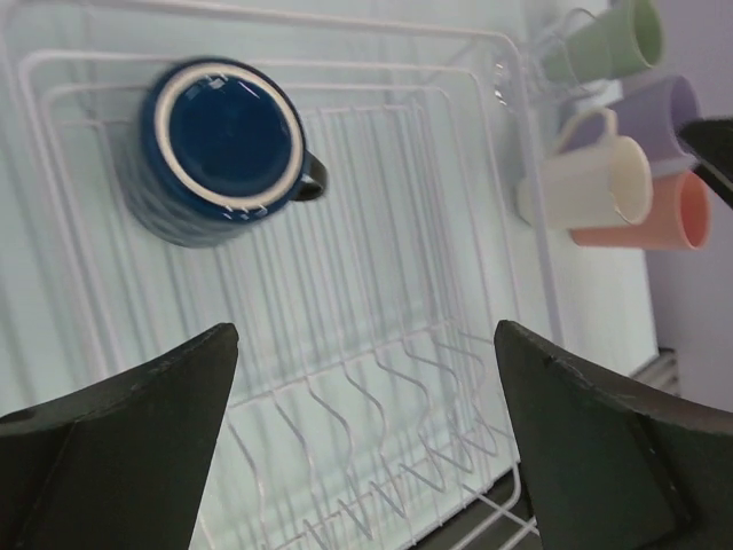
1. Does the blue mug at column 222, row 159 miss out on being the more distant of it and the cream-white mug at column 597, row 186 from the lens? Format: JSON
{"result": "yes"}
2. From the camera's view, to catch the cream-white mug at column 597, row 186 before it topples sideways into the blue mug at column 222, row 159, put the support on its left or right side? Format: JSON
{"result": "left"}
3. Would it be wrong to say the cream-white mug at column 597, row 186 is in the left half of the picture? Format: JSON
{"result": "yes"}
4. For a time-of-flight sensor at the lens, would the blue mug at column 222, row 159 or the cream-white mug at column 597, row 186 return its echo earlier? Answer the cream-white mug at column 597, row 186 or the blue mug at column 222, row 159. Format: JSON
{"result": "the blue mug"}
